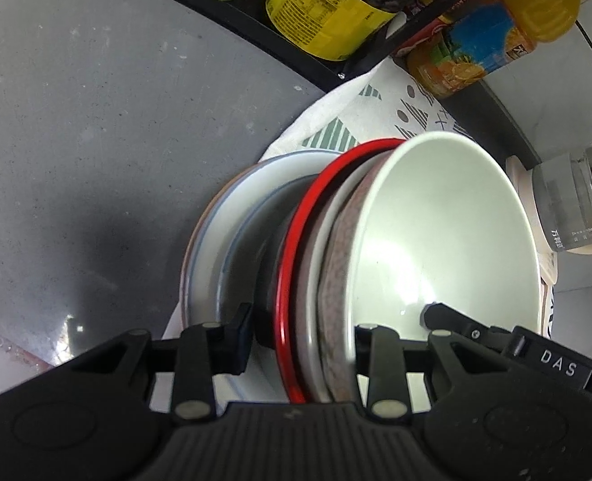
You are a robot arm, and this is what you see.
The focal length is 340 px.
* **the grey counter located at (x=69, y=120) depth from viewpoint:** 179 millimeters
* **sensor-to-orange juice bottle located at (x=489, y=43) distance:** 285 millimeters
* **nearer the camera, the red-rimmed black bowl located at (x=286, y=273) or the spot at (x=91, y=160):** the red-rimmed black bowl located at (x=286, y=273)
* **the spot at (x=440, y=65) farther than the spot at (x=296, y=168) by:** 136 millimeters
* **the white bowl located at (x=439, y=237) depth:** 203 millimeters
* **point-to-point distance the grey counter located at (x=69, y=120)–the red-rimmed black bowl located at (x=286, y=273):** 186 millimeters
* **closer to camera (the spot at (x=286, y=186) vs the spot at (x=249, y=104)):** the spot at (x=286, y=186)
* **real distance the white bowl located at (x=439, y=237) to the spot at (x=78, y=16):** 325 millimeters
